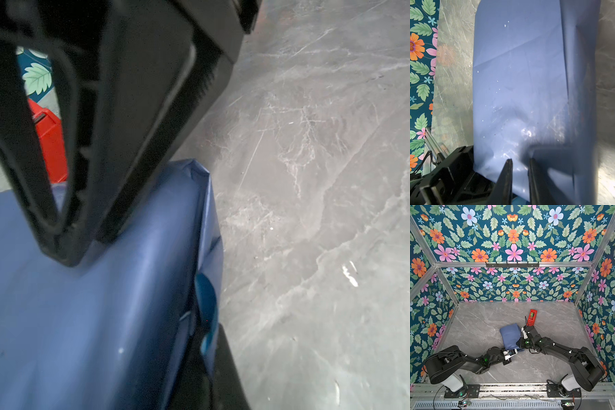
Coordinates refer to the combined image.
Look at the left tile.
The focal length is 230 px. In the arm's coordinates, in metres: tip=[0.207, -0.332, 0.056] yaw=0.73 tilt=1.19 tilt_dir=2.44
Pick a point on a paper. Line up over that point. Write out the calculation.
Paper: at (1, 300)
Where the gripper would land: (238, 358)
Error right in the image: about -0.086 m
Error up in the image: about 0.014 m
Image right, in the arm's axes = (cos(yaw), sin(yaw)) = (cos(0.73), sin(0.73)) = (0.745, 0.667)
Image up, in the arm's axes = (-sin(yaw), cos(yaw)) = (-0.667, 0.745)
Move = error right * image right + error up * image up = -0.086 * (0.745, 0.667) + 0.014 * (-0.667, 0.745) = (-0.073, -0.047) m
Target = tip + move = (0.207, -0.332) + (-0.073, -0.047) = (0.134, -0.379) m
Length of the move = sqrt((-0.073)^2 + (-0.047)^2) = 0.087 m
Lined up already (within 0.02 m)? 0.087 >= 0.02, so no
